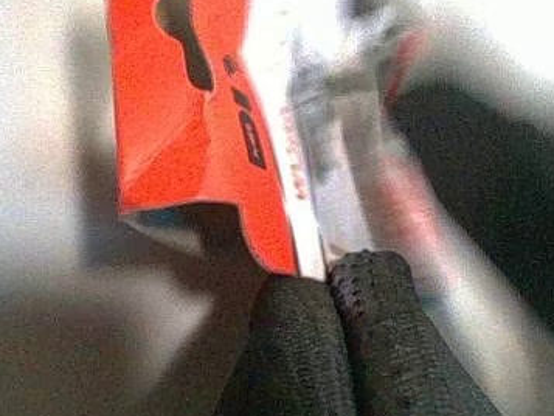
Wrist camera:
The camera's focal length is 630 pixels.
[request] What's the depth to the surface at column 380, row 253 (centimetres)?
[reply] About 8.5 centimetres.
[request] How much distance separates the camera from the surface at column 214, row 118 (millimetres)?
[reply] About 90 millimetres.
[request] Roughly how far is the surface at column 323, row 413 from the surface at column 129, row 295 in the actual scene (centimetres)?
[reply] About 4.7 centimetres.
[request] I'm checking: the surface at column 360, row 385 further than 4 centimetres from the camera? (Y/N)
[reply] Y.
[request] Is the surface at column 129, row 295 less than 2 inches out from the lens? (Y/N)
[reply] N.
